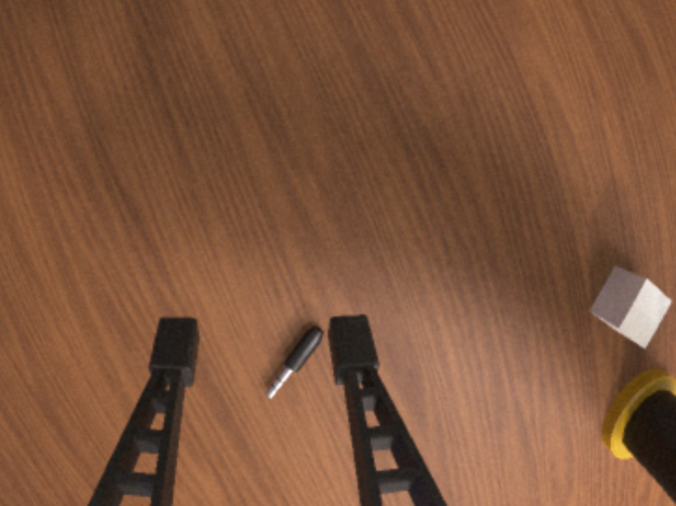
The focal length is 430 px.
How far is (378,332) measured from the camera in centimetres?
29.8

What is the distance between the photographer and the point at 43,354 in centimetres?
29.0

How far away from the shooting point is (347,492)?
331mm

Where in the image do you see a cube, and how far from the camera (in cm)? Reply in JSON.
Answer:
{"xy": [630, 306], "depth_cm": 26.7}

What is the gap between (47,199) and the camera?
263 millimetres

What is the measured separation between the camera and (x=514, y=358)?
1.020ft

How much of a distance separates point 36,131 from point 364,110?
0.239m

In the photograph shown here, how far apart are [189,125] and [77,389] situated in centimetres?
23.6

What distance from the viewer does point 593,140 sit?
27.8 cm

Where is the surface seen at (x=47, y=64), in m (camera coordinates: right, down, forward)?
(-0.210, -0.135, 0.240)

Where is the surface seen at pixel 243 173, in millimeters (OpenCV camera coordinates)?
(-61, -51, 268)

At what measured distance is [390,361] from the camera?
0.997 feet

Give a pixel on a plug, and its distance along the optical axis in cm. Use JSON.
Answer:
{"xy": [297, 358], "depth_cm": 28.6}

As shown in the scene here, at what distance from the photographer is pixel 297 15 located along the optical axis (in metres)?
0.248

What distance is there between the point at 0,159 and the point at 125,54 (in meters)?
0.134
